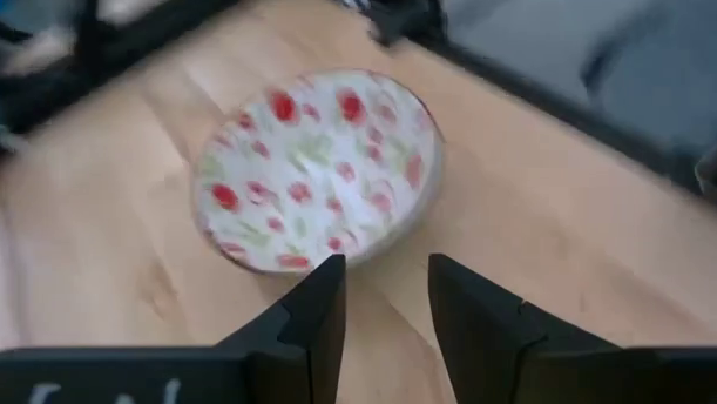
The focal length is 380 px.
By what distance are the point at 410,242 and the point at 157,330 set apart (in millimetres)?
152

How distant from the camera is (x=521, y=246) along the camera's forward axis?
0.660ft

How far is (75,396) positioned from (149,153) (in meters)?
0.315

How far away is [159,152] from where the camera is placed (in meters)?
0.307

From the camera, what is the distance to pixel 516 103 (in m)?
0.261

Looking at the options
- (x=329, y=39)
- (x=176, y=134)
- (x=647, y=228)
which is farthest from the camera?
(x=329, y=39)

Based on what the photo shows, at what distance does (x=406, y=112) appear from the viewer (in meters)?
0.198

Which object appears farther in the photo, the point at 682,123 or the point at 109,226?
the point at 109,226

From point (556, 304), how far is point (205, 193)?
18.1cm

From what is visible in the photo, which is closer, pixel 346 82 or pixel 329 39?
pixel 346 82

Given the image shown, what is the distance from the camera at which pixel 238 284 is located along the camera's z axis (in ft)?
0.720

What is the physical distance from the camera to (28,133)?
351mm

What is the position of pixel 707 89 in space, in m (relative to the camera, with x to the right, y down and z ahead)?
(0.222, -0.071, 0.243)

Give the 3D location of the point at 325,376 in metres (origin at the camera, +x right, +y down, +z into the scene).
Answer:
(-0.006, 0.034, 0.073)

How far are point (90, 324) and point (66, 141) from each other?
204 millimetres

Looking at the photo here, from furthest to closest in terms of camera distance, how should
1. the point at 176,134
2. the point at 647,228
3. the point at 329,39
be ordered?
the point at 329,39 → the point at 176,134 → the point at 647,228

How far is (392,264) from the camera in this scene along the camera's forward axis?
0.208 meters

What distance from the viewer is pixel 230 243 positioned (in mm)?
173

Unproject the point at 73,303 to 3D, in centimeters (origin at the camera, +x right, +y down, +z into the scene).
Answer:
(-18.0, 6.4, 23.5)

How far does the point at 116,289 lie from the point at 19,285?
8.0 centimetres

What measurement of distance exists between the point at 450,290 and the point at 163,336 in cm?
18.8

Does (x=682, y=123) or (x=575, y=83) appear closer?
(x=682, y=123)

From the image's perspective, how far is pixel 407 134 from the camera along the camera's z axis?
0.657 feet
